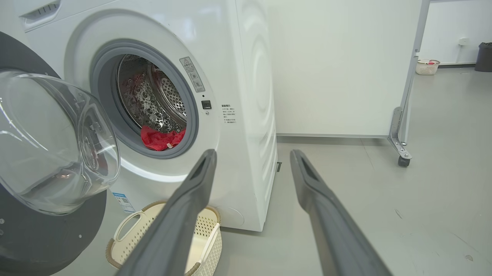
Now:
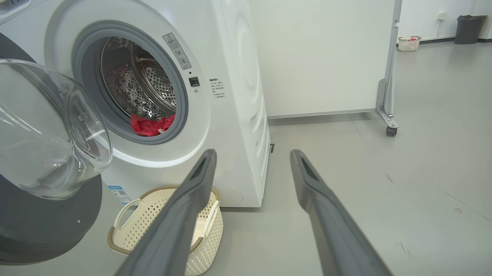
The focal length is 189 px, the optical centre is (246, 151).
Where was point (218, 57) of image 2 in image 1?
[232, 85]
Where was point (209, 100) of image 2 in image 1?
[219, 124]
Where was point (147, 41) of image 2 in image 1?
[163, 62]
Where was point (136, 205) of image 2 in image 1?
[137, 216]
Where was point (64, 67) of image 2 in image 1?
[82, 78]
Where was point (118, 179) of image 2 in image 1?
[123, 187]
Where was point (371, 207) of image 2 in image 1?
[378, 243]
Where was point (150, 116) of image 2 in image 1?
[161, 126]
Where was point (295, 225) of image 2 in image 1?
[296, 255]
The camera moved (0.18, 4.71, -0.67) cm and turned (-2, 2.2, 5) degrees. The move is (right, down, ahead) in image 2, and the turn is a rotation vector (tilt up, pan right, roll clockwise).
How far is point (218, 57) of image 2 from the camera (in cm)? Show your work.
In image 1: (232, 85)
Lens distortion: small
Without the rotation = (232, 85) rotated by (2, -2.2, -5) degrees = (218, 79)
Shift in y = 79 - 57 = 22 px
Pixels from centre = 79 - 151 = -72 px
Depth = (focal length · move down - pixels from centre · move ahead) / shift = (189 · 4.71 - (-72) · (-0.67)) / 22 = (890.19 - 48.24) / 22 = 841.95 / 22 = 38.3 cm
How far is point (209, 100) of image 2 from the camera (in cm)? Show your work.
In image 1: (219, 124)
Lens distortion: small
Without the rotation = (219, 124) rotated by (2, -2.2, -5) degrees = (209, 120)
Shift in y = 120 - 100 = 20 px
Pixels from centre = 120 - 151 = -31 px
Depth = (focal length · move down - pixels from centre · move ahead) / shift = (189 · 4.71 - (-31) · (-0.67)) / 20 = (890.19 - 20.77) / 20 = 869.42 / 20 = 43.5 cm
